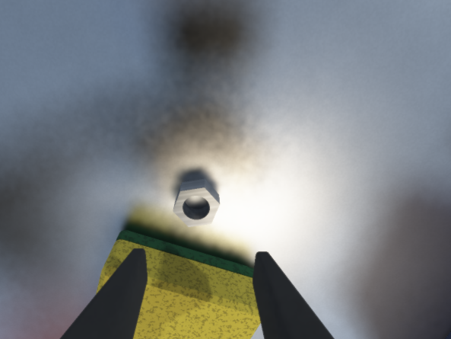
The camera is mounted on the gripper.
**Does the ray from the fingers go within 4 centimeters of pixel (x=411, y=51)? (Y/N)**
N.

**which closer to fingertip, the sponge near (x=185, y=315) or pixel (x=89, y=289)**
The sponge near (x=185, y=315).

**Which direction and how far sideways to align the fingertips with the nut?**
0.2 centimeters to the left.

